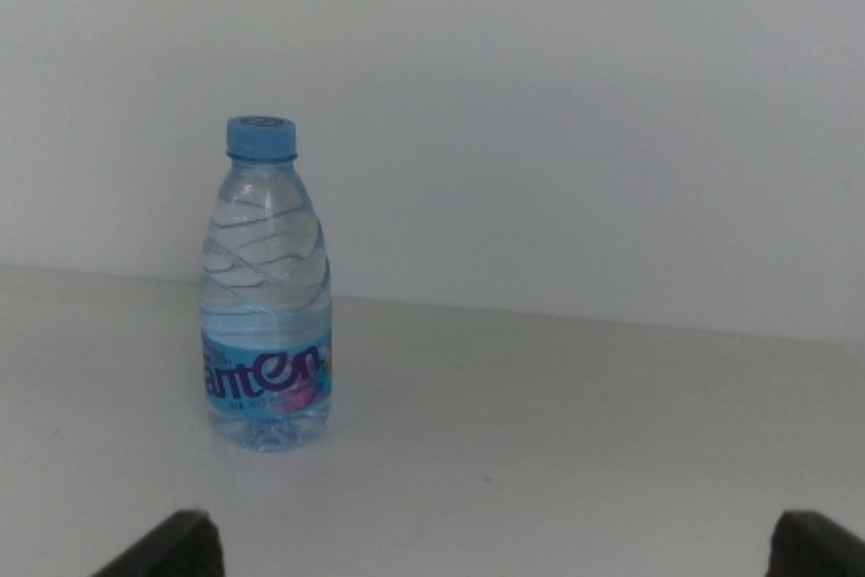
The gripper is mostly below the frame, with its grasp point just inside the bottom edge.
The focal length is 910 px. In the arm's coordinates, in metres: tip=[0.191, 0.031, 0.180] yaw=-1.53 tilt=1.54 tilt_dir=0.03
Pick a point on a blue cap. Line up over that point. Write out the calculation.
Blue cap: at (262, 135)
Spot straight below the gripper: below the picture
Error right in the picture ≈ -0.095 m
Error up in the picture ≈ 0.334 m
Picture right, in the arm's axes = (cos(yaw), sin(yaw)) = (cos(-1.53), sin(-1.53)) = (0.041, -0.999)
Picture up, in the arm's axes = (-sin(yaw), cos(yaw)) = (0.999, 0.041)
Move = error right × picture right + error up × picture up = -0.095 × (0.041, -0.999) + 0.334 × (0.999, 0.041) = (0.330, 0.109) m
Goal = tip + move = (0.191, 0.031) + (0.330, 0.109) = (0.521, 0.140) m
Distance to move = √(0.330² + 0.109²) = 0.348 m
Lined up before the move (within 0.02 m)? 0.348 ≥ 0.02, so no
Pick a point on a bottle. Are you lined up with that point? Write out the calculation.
Bottle: at (266, 274)
Spot straight below the gripper: below the picture
Error right in the picture ≈ -0.093 m
Error up in the picture ≈ 0.323 m
Picture right, in the arm's axes = (cos(yaw), sin(yaw)) = (cos(-1.53), sin(-1.53)) = (0.041, -0.999)
Picture up, in the arm's axes = (-sin(yaw), cos(yaw)) = (0.999, 0.041)
Move = error right × picture right + error up × picture up = -0.093 × (0.041, -0.999) + 0.323 × (0.999, 0.041) = (0.319, 0.106) m
Goal = tip + move = (0.191, 0.031) + (0.319, 0.106) = (0.510, 0.137) m
Distance to move = √(0.319² + 0.106²) = 0.336 m
Lined up (within 0.02 m)? 0.336 ≥ 0.02, so no
